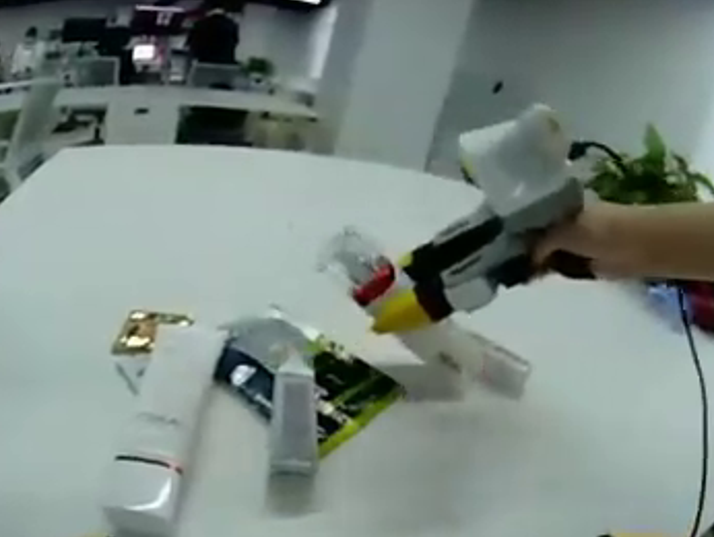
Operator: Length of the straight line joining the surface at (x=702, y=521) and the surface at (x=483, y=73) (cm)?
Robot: Approximately 350.3 centimetres
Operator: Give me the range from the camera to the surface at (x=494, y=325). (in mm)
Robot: Approximately 513 millimetres
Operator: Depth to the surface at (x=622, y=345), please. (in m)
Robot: Approximately 0.567 metres
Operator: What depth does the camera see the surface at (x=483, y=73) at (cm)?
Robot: Approximately 318.4 centimetres
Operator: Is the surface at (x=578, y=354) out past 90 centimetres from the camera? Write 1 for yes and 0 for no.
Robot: 0
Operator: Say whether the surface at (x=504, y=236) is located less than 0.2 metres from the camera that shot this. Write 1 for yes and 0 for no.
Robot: 0
